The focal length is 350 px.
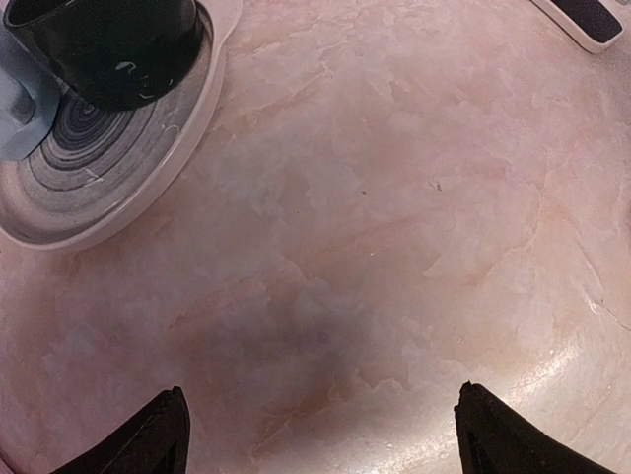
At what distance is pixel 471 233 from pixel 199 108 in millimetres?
141

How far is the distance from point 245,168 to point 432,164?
0.306 feet

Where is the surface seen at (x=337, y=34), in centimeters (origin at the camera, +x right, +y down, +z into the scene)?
(1.3, -12.2, 18.5)

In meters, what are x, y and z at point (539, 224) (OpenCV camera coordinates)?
(0.115, -0.007, 0.154)

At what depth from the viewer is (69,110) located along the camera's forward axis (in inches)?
6.96

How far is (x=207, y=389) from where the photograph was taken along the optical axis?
0.148 meters

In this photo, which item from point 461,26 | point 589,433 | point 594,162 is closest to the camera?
point 589,433

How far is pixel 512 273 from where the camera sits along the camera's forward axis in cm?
15.0

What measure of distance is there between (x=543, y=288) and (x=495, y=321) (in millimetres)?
32

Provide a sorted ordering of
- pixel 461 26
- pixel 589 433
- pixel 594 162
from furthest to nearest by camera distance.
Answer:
pixel 461 26 → pixel 594 162 → pixel 589 433

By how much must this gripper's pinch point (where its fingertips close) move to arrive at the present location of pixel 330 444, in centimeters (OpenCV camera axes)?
(0.5, 4.3, 4.5)

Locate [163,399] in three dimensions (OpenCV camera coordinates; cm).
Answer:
(-4.2, 4.5, 8.3)

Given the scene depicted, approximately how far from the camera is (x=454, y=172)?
0.533 feet

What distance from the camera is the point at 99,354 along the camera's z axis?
0.505ft

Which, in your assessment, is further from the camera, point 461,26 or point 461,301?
point 461,26

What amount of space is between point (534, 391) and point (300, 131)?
177 mm

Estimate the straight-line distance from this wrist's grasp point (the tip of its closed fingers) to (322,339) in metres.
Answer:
0.056

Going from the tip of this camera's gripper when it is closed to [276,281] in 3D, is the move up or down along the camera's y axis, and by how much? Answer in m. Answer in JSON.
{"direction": "up", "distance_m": 0.031}

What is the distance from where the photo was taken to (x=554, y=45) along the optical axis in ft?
0.585

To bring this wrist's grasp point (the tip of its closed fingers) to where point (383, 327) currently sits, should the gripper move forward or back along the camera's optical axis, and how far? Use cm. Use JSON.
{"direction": "forward", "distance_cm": 5.5}

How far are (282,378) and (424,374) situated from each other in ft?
0.210

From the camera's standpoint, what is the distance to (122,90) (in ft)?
0.498

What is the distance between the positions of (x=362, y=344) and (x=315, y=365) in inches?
0.91

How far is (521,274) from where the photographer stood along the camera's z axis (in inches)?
5.90

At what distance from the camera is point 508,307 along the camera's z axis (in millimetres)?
147

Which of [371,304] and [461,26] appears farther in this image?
[461,26]
